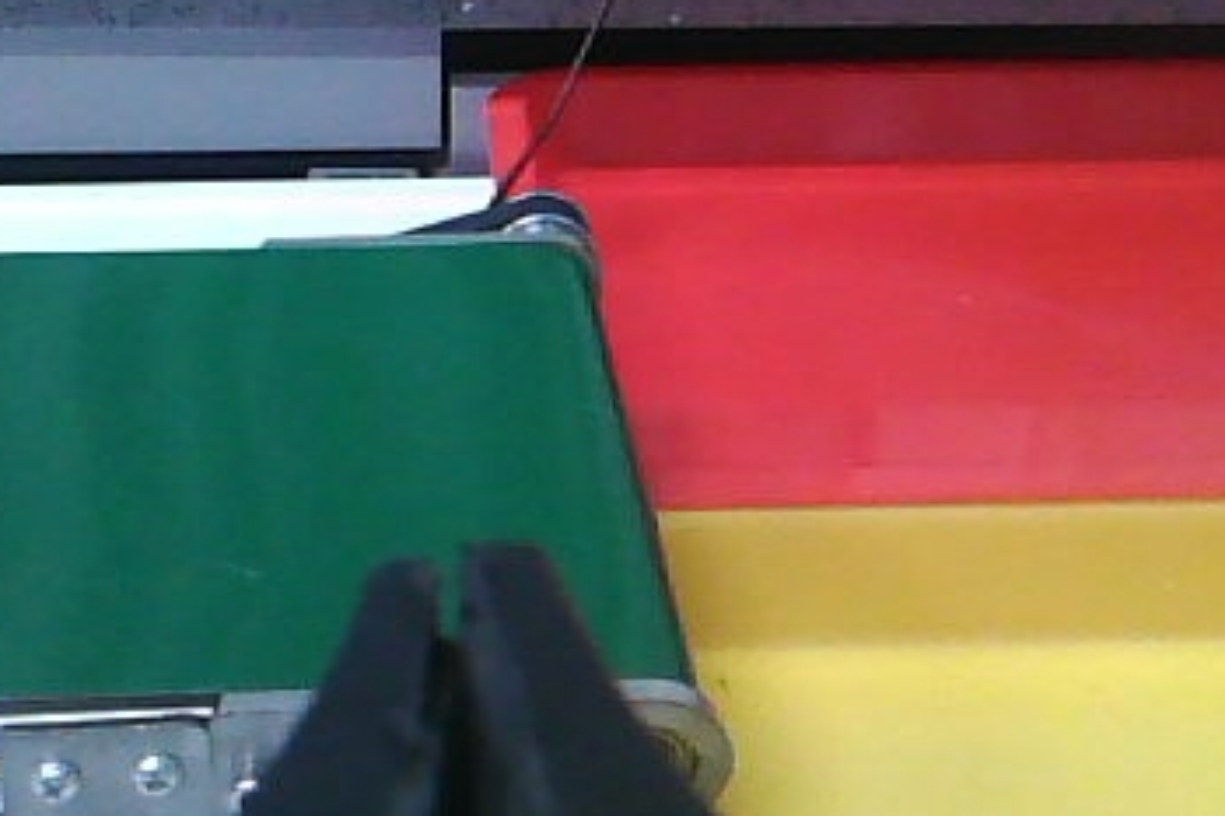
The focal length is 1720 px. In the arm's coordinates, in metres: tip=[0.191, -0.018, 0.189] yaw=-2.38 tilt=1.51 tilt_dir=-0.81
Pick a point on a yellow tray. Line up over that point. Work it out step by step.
Yellow tray: at (1188, 793)
Spot straight below the gripper: below the picture
Gap right in the picture: about 0.138 m
Gap up in the picture: about 0.174 m
Picture right, in the arm's axes = (cos(yaw), sin(yaw)) = (cos(-2.38), sin(-2.38)) = (-0.724, -0.690)
Picture up, in the arm's axes = (-sin(yaw), cos(yaw)) = (0.690, -0.724)
Move = gap right * picture right + gap up * picture up = 0.138 * (-0.724, -0.690) + 0.174 * (0.690, -0.724) = (0.020, -0.221) m
Target = tip + move = (0.191, -0.018) + (0.020, -0.221) = (0.211, -0.239) m
Length of the move = sqrt(0.020^2 + (-0.221)^2) = 0.222 m
Lined up to begin with (within 0.02 m)? 0.222 >= 0.02, so no
